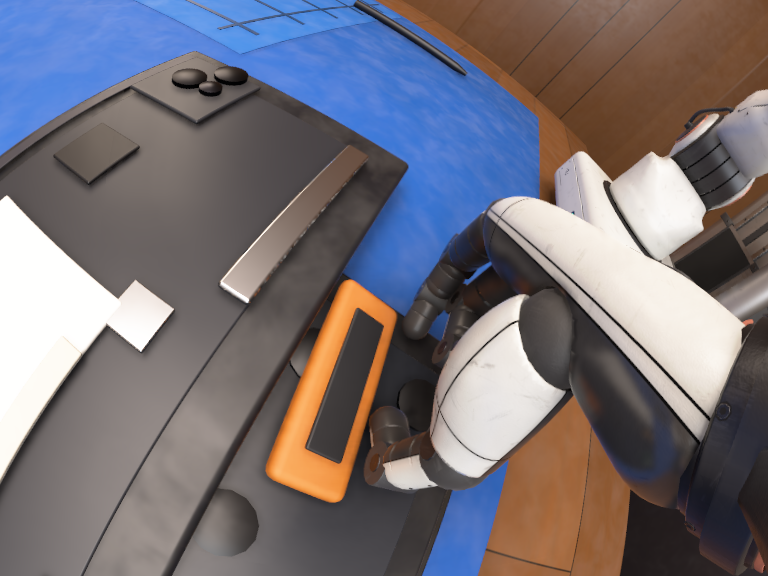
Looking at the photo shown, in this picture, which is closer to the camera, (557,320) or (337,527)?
(557,320)

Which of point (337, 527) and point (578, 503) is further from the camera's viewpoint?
point (578, 503)

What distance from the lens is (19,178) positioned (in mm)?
150

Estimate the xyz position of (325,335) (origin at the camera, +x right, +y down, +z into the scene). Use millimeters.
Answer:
(-33, 27, 200)

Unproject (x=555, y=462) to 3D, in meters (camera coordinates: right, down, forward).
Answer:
(0.165, 0.168, 0.295)

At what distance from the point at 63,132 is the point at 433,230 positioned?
1.136ft

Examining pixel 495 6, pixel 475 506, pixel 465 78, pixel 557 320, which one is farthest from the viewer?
pixel 495 6

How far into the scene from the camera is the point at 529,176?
0.565 metres

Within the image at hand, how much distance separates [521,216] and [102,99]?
0.328 metres

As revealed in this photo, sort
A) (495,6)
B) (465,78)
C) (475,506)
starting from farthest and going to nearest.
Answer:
(495,6) > (465,78) > (475,506)

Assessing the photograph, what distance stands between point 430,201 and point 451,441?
0.974 ft

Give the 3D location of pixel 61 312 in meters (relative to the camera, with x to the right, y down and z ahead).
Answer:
(-0.162, 0.012, 0.132)

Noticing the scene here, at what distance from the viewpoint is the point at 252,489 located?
6.16 inches

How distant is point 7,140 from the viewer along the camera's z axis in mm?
163

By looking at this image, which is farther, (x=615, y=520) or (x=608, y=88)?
(x=608, y=88)

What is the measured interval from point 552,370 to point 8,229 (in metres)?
0.279

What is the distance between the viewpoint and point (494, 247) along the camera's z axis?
0.467ft

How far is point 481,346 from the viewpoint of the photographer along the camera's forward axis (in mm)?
106

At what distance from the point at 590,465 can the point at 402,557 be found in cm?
25.9

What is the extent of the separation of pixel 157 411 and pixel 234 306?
70 millimetres

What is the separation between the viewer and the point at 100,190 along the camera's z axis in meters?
0.178

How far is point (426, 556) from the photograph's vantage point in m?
0.188

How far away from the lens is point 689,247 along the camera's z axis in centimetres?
52.9
